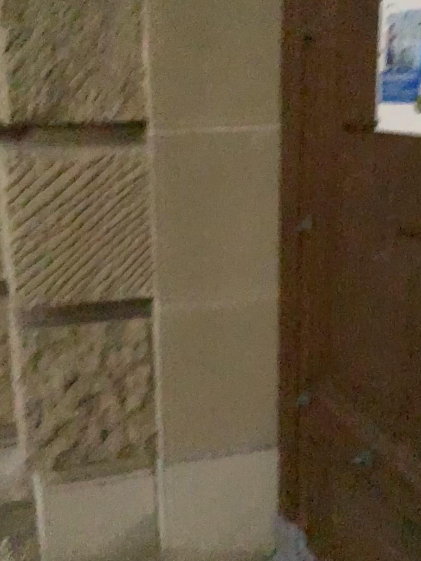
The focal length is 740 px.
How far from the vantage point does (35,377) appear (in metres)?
2.15

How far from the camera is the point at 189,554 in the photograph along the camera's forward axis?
242cm

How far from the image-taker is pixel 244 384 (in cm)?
231

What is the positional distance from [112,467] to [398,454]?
3.14 feet

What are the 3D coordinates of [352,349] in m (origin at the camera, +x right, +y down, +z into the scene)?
(0.37, 0.18, 1.95)

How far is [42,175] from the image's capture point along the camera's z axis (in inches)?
78.3

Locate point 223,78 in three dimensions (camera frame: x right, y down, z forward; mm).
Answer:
(37, -563, 2045)

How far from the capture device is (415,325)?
1.64 metres

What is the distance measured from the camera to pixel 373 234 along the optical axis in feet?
5.89

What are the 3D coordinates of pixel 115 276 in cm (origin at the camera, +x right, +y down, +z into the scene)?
(-27, -1, 213)

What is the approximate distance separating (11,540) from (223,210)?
52.0 inches

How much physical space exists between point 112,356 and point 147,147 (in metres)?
0.62

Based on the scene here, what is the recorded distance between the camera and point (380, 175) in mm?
1740

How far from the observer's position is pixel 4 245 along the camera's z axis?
2018 mm

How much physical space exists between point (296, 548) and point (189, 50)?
5.18ft

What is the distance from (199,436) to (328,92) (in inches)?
43.5

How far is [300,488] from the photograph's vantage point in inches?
93.9

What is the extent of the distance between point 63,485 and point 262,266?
907 millimetres
